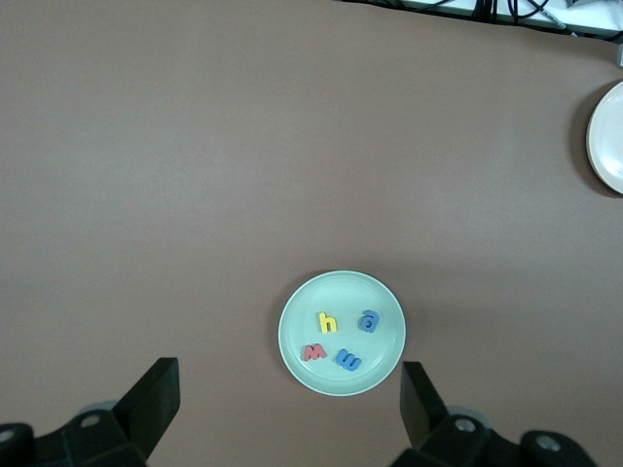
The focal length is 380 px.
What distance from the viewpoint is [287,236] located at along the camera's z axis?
59.9cm

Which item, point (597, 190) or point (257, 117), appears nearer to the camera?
point (257, 117)

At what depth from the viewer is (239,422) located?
1.989 ft

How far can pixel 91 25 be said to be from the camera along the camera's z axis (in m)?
0.56

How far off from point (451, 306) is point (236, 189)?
40.0 cm

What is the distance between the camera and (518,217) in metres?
0.63

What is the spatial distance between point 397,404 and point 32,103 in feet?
2.42

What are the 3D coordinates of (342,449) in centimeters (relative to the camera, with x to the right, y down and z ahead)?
(4.6, 35.3, 62.2)

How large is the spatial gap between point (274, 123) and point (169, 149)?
165 mm

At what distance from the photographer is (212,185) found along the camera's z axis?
586 millimetres

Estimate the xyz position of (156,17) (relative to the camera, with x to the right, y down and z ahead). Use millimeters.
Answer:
(-240, -333, 567)

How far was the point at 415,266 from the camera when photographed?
2.024ft

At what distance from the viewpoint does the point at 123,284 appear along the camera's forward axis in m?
0.58

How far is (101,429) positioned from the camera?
0.11 metres

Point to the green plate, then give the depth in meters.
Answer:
(389, 336), 0.611 meters

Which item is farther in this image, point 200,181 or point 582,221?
point 582,221

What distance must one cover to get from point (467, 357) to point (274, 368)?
32.4 centimetres
